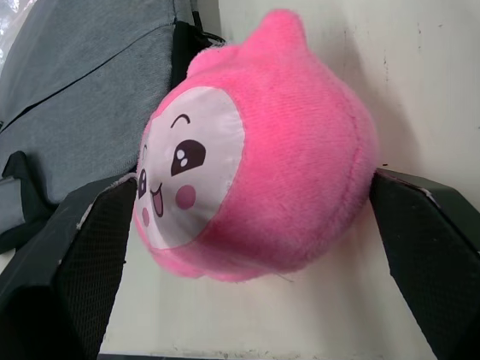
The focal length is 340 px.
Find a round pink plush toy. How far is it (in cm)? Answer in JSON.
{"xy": [255, 169], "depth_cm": 8.3}
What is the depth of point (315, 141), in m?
0.08
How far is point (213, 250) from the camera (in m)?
0.09
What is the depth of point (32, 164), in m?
0.24
